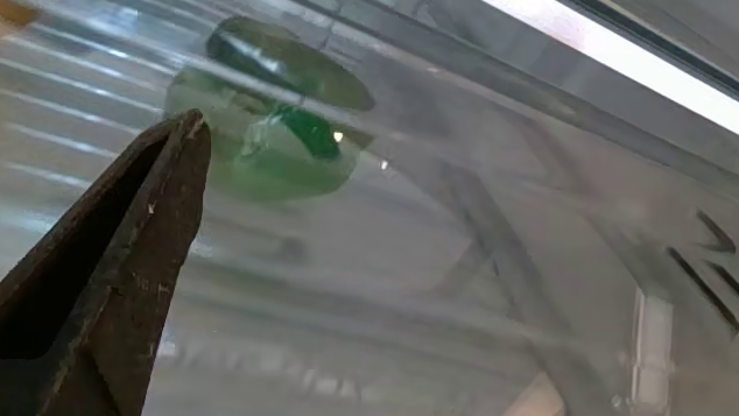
(1) Is the gap between the camera and the spot at pixel <32, 297> smaller than 0.04 metres? Return a boolean.
Solution: False
(2) distance camera the spot at pixel <26, 395>
Solution: Approximately 0.073 metres
(3) What's the range from the camera to the spot at pixel <22, 365>?
Solution: Approximately 0.076 metres
(4) In this photo, does the spot at pixel <57, 337> lie less than 0.1 metres from the point the shot was taken from? Return a boolean.
Solution: True
